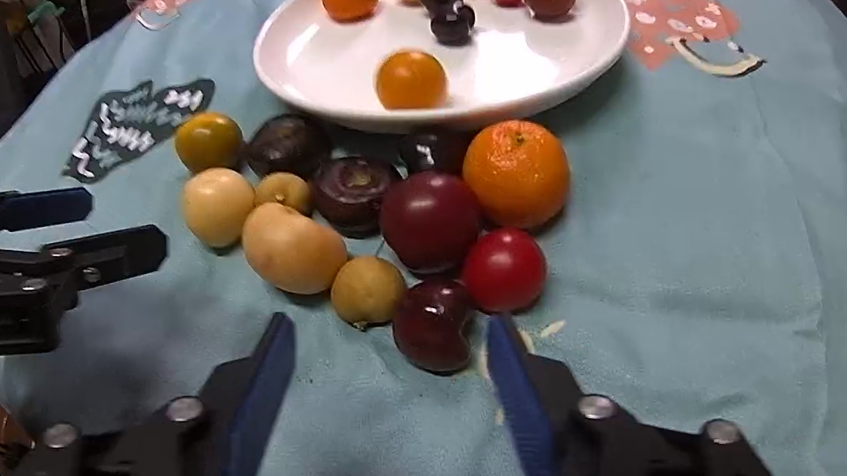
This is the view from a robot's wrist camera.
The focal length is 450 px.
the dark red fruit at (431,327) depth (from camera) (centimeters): 14.9
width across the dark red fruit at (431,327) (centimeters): 2.7
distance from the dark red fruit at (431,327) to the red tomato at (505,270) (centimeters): 3.4
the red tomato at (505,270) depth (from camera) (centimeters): 15.7
